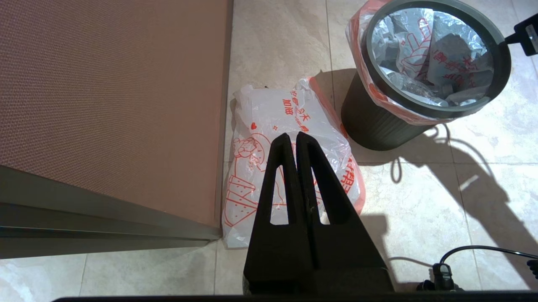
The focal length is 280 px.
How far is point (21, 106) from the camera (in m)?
0.162
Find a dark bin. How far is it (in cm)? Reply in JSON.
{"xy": [376, 128], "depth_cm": 59.6}
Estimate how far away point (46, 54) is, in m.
0.179
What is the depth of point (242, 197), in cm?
58.6
